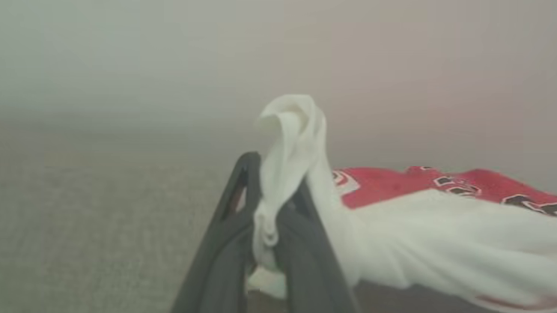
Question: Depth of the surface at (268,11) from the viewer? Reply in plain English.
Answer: The range from the camera to the surface at (268,11) is 35 cm.

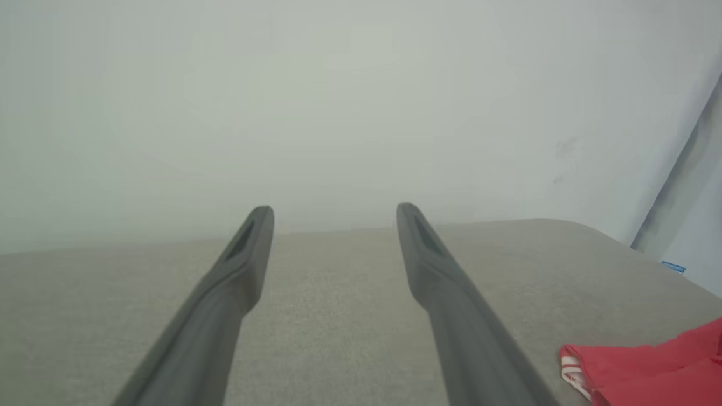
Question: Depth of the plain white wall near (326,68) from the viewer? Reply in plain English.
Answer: The range from the camera to the plain white wall near (326,68) is 53 cm.

